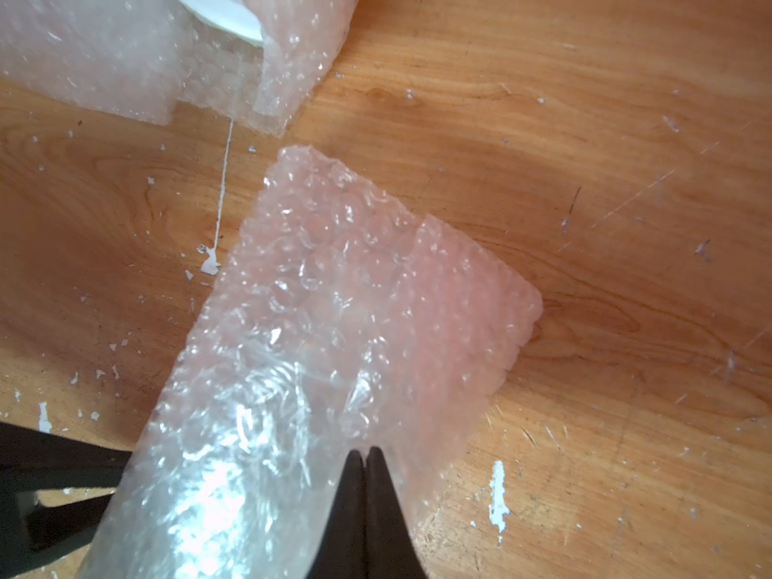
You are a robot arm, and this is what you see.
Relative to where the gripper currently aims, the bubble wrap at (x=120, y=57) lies 108 millimetres to the left and 107 millimetres up.
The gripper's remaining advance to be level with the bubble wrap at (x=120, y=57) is 103 millimetres.
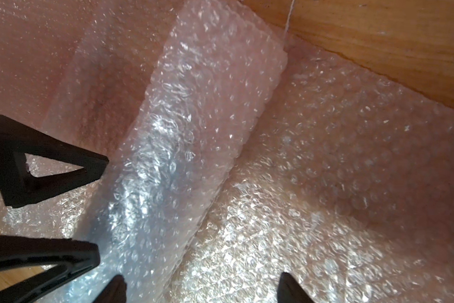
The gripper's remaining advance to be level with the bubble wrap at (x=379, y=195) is 57 millimetres.
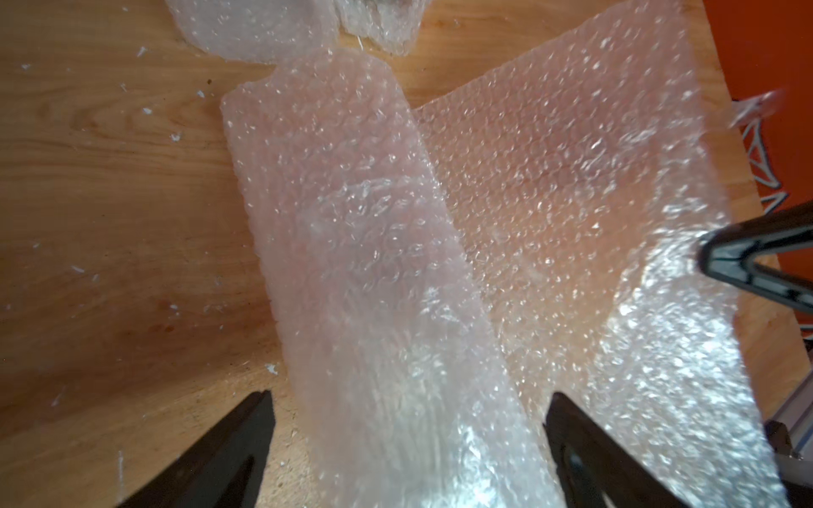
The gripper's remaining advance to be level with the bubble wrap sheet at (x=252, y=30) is 130 millimetres.
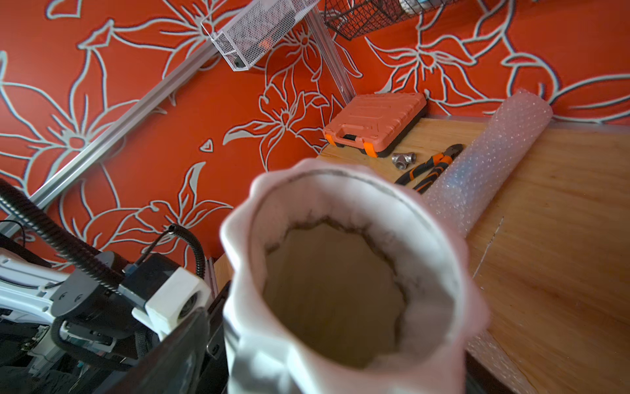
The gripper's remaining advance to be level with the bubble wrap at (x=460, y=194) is 245 millimetres.
